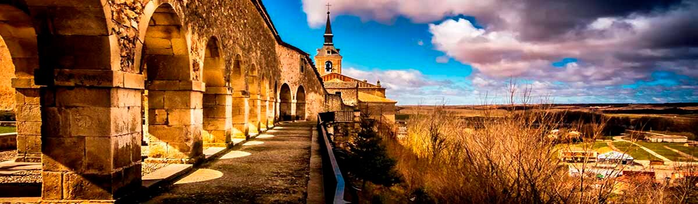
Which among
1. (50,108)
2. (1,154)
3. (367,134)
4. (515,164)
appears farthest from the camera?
(367,134)

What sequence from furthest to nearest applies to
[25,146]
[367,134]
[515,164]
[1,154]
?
[367,134] → [1,154] → [25,146] → [515,164]

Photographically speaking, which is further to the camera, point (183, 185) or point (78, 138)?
point (183, 185)

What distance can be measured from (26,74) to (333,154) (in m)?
5.85

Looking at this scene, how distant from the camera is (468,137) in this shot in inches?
305

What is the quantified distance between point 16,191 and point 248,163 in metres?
3.28

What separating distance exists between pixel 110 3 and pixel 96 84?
32.0 inches

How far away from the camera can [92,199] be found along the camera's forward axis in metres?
3.75

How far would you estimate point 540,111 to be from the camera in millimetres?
5746

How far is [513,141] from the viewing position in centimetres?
571

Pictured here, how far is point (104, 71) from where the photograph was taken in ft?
11.8

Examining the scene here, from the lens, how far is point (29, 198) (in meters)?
3.92

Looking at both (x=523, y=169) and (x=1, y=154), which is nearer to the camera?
(x=523, y=169)

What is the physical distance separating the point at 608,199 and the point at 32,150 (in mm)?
9570

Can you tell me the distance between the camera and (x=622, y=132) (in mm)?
7875

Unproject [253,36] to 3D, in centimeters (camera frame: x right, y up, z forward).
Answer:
(-309, 213, 1174)

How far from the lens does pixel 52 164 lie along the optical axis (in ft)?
11.9

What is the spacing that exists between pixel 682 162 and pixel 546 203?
4106 mm

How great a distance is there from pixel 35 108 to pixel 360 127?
14209mm

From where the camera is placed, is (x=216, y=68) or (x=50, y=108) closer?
(x=50, y=108)

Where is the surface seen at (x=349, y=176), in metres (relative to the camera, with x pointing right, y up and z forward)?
(0.01, -2.00, 9.76)

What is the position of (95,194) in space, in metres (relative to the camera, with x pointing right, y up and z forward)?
(-2.64, -0.96, 3.76)

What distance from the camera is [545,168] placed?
5258 millimetres
